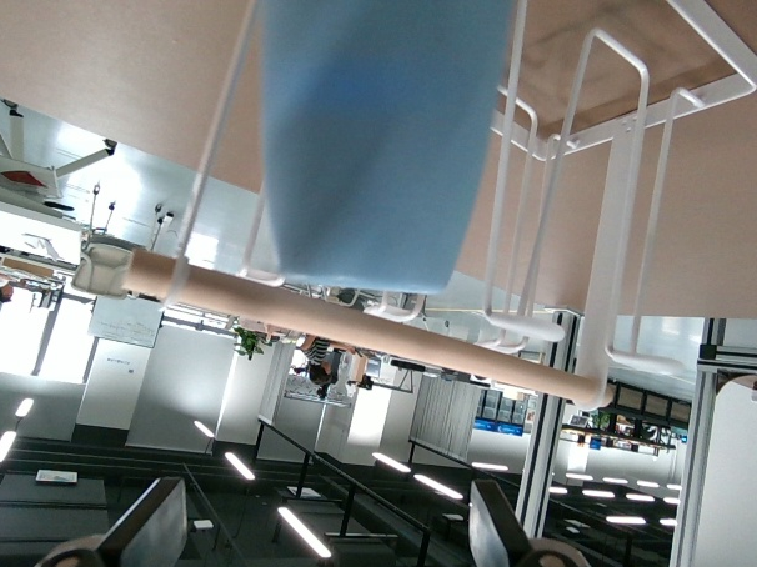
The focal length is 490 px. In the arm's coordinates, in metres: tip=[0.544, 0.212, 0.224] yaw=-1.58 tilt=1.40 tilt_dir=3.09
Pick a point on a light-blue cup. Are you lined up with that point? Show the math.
Light-blue cup: pixel (376, 138)
Where the gripper would land if lowered straight down: (382, 254)
Error right in the image ≈ -0.010 m
Error up in the image ≈ 0.010 m
Image right, in the arm's axes = (cos(yaw), sin(yaw)) = (cos(-1.58), sin(-1.58)) = (-0.009, -1.000)
Image up, in the arm's axes = (-sin(yaw), cos(yaw)) = (1.000, -0.009)
Move = error right × image right + error up × image up = -0.010 × (-0.009, -1.000) + 0.010 × (1.000, -0.009) = (0.010, 0.010) m
Goal = tip + move = (0.544, 0.212) + (0.010, 0.010) = (0.554, 0.222) m
Length of the move = √(0.010² + 0.010²) = 0.014 m
Lined up (within 0.02 m)? 0.014 < 0.02, so yes
